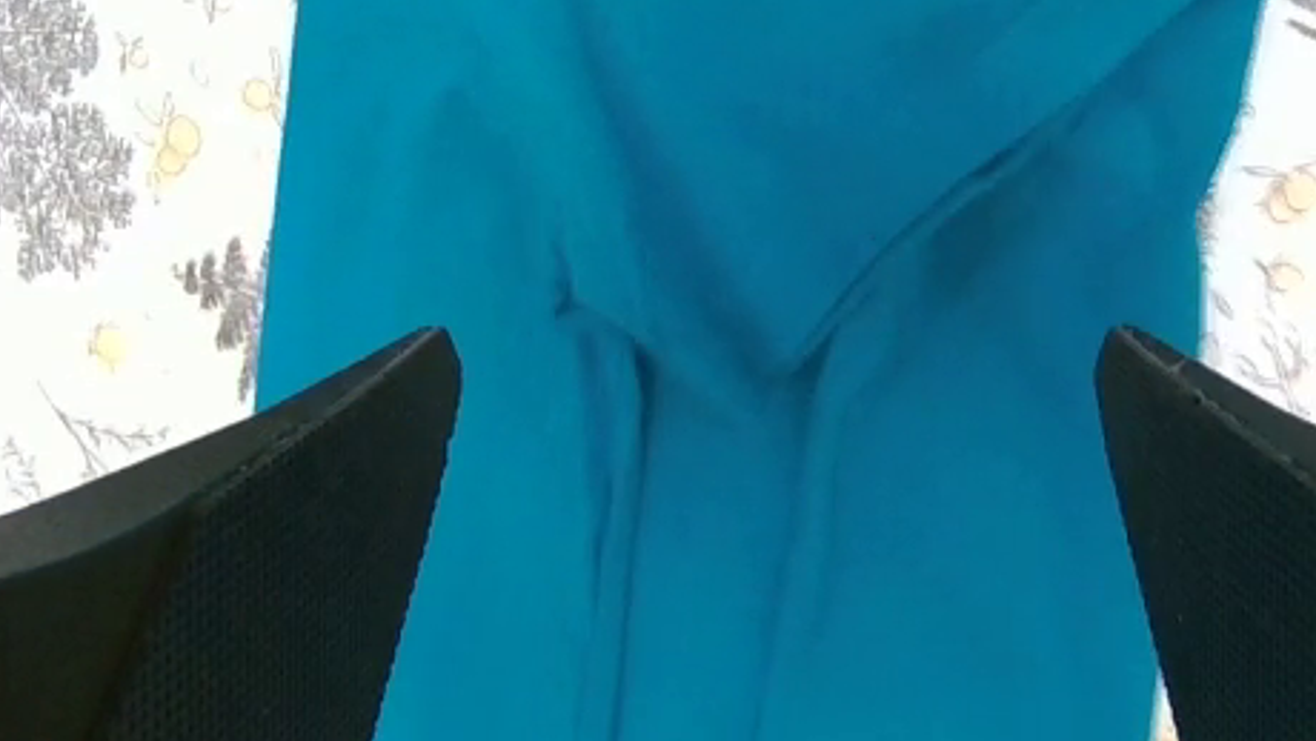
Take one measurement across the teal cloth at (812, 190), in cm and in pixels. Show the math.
Physical size: about 22.3 cm
Opposite edges: (288, 130), (1192, 234)
Apparent size = sqrt((1192 - 288)^2 + (234 - 130)^2) = 910 px
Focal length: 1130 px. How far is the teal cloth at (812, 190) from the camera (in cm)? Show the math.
Distance = focal length * physical size / apparent size = 1130 * 22.3 / 910 = 27.7 cm
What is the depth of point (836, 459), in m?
0.27
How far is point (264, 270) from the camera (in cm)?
29.2
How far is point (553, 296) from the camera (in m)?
0.28
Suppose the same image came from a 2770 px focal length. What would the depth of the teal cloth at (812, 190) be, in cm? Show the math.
Distance = focal length * physical size / apparent size = 2770 * 22.3 / 910 = 67.9 cm
